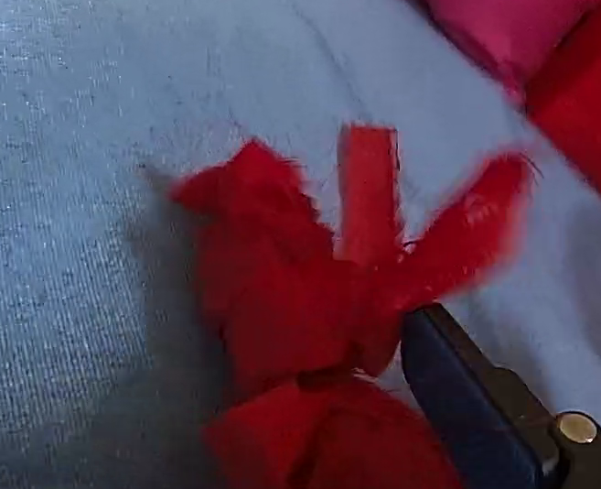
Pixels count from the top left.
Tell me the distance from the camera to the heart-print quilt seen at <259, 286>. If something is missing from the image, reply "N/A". N/A
In terms of distance to the camera, which is greater: the spot at <276, 89> or the spot at <404, 260>? the spot at <276, 89>
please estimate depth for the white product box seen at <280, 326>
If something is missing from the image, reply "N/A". N/A
Estimate the true distance between the spot at <143, 413> and the spot at <144, 96>. 11.1 cm
How far away from the viewer does the red rag seen at <330, 343> sit? If something is missing from the image, reply "N/A". 12.1 cm
